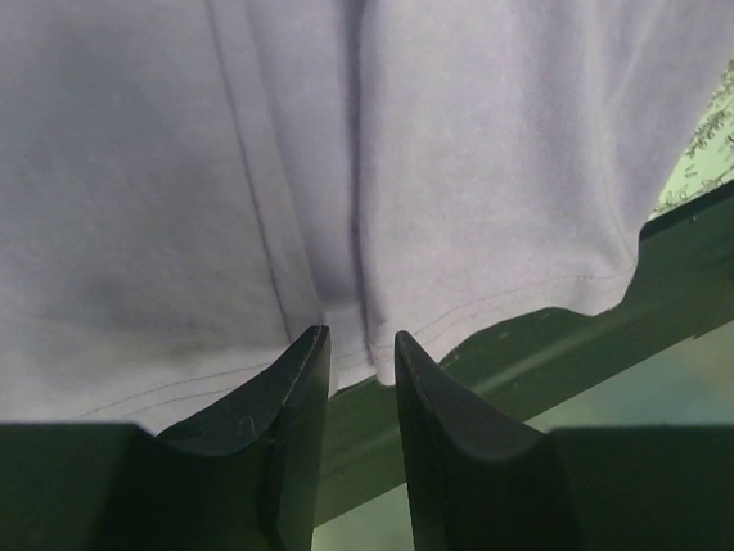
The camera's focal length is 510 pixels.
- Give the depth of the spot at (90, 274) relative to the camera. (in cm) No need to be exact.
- Approximately 12 centimeters
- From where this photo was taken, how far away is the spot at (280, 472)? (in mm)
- Approximately 73 millimeters
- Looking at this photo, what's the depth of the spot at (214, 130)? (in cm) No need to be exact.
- Approximately 11 centimeters
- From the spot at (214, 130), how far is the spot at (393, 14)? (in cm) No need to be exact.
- Approximately 4 centimeters
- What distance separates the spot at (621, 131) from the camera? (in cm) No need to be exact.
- Approximately 15 centimeters
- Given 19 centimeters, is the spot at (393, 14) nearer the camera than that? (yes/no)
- Yes
